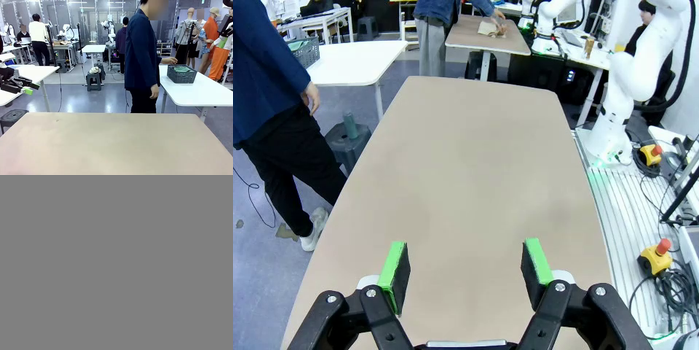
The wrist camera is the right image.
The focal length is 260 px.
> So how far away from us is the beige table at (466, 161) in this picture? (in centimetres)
about 66.2 centimetres
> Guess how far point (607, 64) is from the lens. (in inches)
about 68.0 inches
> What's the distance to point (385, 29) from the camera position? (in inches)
about 158.0 inches
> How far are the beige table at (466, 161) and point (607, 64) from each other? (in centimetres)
about 176.3 centimetres
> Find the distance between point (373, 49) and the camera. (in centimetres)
about 125.7 centimetres
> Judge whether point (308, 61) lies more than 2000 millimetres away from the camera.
nope
